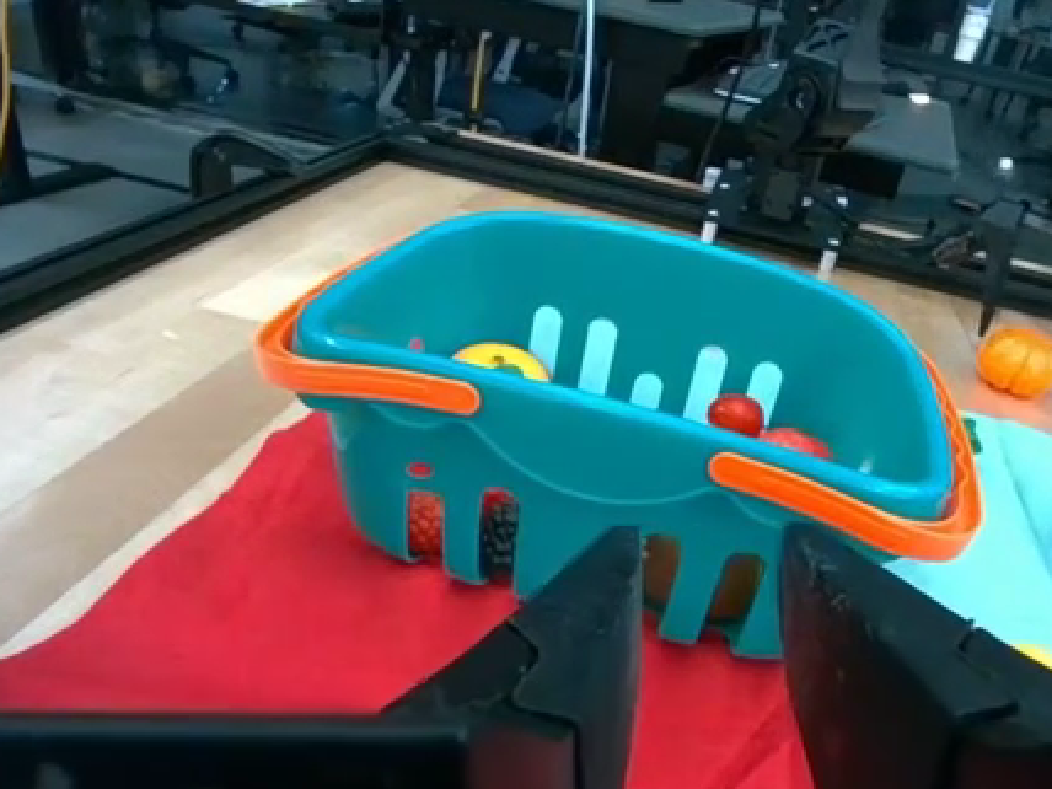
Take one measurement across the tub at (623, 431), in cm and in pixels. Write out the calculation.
Actual span ≈ 23.5 cm
Edge pixels: (264, 327), (976, 519)
Span in the image = √((976 - 264)² + (519 - 327)²) = 737 px
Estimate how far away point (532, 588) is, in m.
0.276
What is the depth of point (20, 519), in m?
0.286
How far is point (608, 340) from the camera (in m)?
0.379
